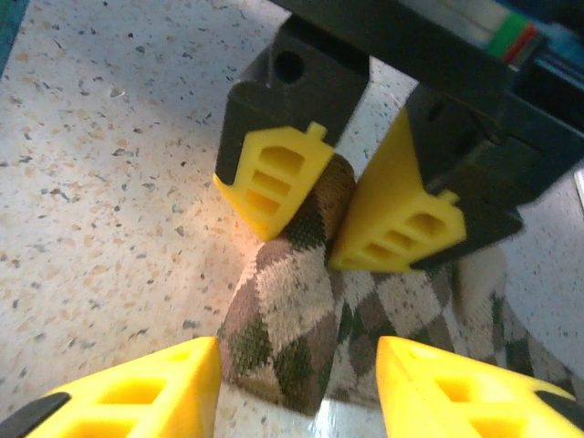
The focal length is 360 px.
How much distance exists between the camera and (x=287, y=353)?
108 mm

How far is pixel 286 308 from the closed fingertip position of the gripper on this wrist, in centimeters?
2.0

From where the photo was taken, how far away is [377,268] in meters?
0.117

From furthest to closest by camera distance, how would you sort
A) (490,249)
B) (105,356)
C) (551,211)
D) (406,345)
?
(551,211), (490,249), (105,356), (406,345)

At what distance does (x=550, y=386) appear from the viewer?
0.065 metres

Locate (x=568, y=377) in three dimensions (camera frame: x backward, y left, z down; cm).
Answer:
(-18.9, -14.7, 8.3)

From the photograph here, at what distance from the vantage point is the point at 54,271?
0.104 m

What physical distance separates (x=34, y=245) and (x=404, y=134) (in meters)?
0.114

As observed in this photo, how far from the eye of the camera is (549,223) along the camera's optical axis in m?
0.244

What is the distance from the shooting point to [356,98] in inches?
2.71

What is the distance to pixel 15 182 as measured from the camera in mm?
105

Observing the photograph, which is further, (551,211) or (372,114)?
(551,211)

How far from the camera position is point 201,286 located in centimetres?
12.3

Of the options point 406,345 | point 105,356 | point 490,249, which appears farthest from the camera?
point 490,249

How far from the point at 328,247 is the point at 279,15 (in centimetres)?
12.4

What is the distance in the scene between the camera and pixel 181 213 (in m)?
0.126

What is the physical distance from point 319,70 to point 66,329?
98 mm

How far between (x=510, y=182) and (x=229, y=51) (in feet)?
0.422

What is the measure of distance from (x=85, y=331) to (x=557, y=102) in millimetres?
127

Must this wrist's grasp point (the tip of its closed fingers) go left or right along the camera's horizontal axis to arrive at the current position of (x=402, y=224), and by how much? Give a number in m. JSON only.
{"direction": "right", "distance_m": 0.027}

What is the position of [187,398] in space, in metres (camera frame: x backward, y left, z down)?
(-0.069, 0.020, 0.034)

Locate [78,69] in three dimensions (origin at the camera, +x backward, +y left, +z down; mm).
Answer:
(-122, 74, -53)

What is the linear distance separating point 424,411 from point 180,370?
1.86 inches

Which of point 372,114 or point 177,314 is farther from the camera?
point 372,114

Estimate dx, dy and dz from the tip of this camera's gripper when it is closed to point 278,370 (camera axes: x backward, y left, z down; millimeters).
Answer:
(-14, 6, 10)

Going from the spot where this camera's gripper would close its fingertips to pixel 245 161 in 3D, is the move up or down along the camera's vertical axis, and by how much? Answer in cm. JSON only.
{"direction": "up", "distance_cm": 5.0}

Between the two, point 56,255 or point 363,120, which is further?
point 363,120
